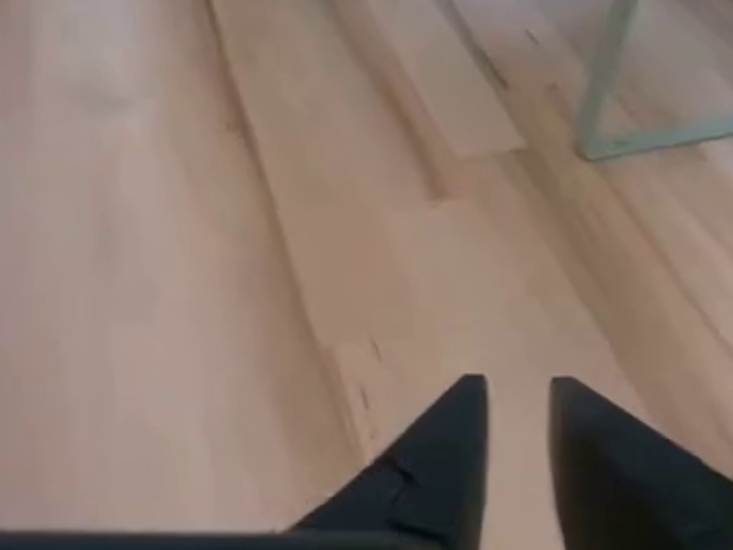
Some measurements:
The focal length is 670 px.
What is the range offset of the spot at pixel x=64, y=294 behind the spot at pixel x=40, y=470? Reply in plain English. 4.7 cm, approximately.
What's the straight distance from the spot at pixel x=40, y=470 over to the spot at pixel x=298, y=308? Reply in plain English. Roughly 10.2 cm.
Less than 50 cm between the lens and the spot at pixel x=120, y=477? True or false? true
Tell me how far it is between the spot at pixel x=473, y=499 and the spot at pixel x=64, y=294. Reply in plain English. The distance is about 24.3 cm.
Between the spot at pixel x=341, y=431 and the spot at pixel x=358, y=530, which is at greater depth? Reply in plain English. Looks like the spot at pixel x=341, y=431.
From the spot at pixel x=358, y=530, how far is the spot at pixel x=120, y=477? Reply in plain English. Roughly 19.2 cm in a straight line.
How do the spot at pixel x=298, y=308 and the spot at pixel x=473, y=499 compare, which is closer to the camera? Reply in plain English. The spot at pixel x=473, y=499 is nearer.
